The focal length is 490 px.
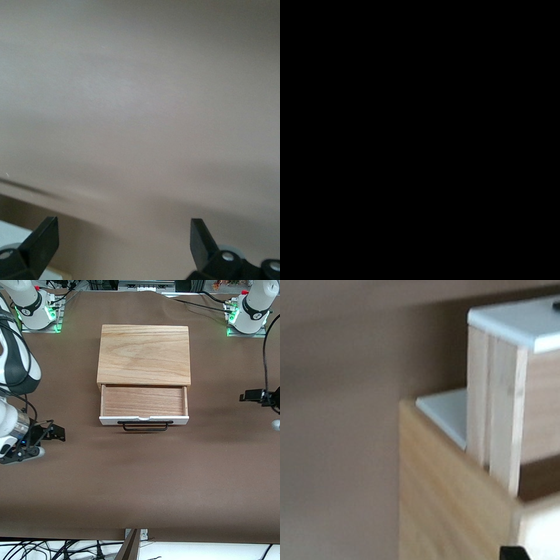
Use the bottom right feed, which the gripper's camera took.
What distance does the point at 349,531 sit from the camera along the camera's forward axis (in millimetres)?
554

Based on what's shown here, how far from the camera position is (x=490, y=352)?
1.202ft

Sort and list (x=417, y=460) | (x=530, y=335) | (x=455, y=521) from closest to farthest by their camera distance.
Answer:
(x=530, y=335), (x=455, y=521), (x=417, y=460)

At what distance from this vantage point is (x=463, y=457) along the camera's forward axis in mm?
421

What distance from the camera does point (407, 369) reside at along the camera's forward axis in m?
0.499

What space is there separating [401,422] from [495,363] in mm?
181

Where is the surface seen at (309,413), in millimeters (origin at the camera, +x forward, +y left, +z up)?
(465, 107, 6)

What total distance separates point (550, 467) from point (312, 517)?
0.248 metres

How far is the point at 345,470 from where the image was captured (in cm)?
51.6

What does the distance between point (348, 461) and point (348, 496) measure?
4.4 centimetres

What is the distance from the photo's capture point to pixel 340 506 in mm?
533

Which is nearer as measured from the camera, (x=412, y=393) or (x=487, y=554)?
(x=487, y=554)

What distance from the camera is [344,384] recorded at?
18.46 inches

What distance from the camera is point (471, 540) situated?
421 mm

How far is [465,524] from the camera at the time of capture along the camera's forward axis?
42.9 cm

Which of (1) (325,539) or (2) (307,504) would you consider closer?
(2) (307,504)

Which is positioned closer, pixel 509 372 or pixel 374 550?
pixel 509 372

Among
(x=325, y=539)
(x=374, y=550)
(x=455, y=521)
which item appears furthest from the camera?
(x=374, y=550)

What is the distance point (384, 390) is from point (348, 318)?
3.50 inches

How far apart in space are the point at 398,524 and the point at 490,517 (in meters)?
0.215

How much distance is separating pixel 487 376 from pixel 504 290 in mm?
177

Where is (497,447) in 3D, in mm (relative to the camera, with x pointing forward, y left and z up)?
(379, -59, -20)

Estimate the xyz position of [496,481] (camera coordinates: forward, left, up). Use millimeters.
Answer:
(389, -59, -47)
